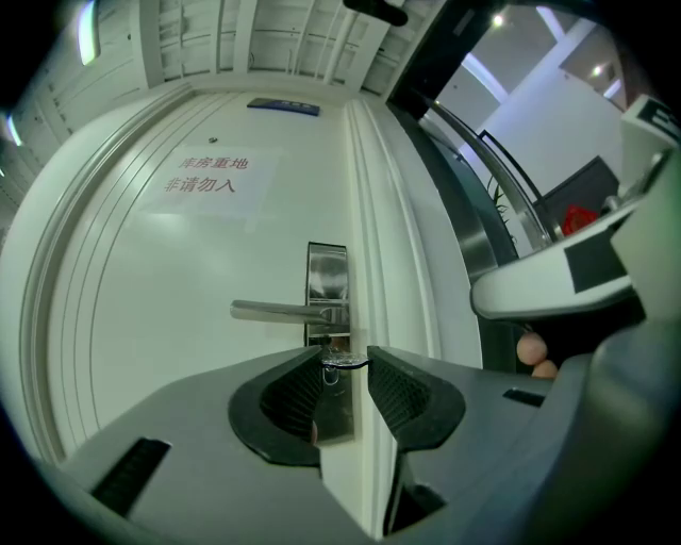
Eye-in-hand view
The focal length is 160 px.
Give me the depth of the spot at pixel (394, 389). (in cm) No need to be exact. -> 8
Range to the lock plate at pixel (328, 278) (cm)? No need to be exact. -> 25
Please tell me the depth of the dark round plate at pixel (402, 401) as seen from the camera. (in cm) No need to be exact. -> Dark round plate not found
